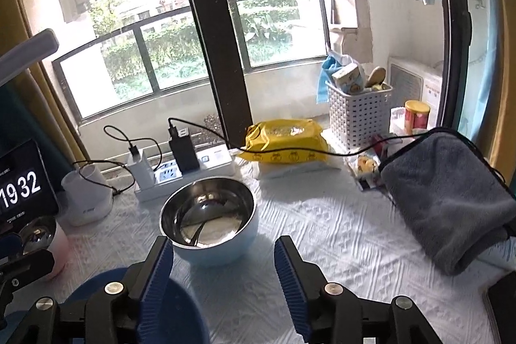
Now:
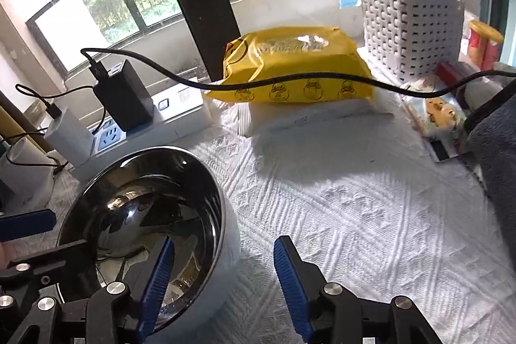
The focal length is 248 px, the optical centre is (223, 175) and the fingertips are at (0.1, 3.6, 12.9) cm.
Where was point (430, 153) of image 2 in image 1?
[359, 186]
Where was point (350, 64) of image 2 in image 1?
[314, 143]
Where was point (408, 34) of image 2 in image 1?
[350, 122]
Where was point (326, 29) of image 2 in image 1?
[304, 121]
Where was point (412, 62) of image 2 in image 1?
[353, 137]
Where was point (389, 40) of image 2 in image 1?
[341, 125]
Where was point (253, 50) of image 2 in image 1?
[264, 132]
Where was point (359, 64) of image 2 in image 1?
[319, 142]
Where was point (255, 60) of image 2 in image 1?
[264, 139]
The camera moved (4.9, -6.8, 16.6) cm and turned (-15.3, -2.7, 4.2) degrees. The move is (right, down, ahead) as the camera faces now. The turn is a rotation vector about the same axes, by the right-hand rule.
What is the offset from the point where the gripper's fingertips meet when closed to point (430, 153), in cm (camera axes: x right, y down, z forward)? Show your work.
In image 1: (359, 186)
Lens distortion: too large to triangulate
Estimated depth ≈ 14.8 cm
Right of the camera ≈ 16.8 cm
Down from the camera ≈ -1.8 cm
From the fingertips = (right, down, depth) - fingertips = (16.8, -1.8, 14.8) - (0.1, 3.6, 12.9) = (16.7, -5.4, 1.9) cm
Between the fingers? no
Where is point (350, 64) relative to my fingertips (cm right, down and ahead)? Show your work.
In image 1: (314, 143)
Lens distortion: too large to triangulate
Estimated depth ≈ 16.4 cm
Right of the camera ≈ 10.1 cm
Down from the camera ≈ -8.8 cm
From the fingertips = (right, down, depth) - fingertips = (10.1, -8.8, 16.4) - (0.1, 3.6, 12.9) = (10.0, -12.4, 3.5) cm
Between the fingers? no
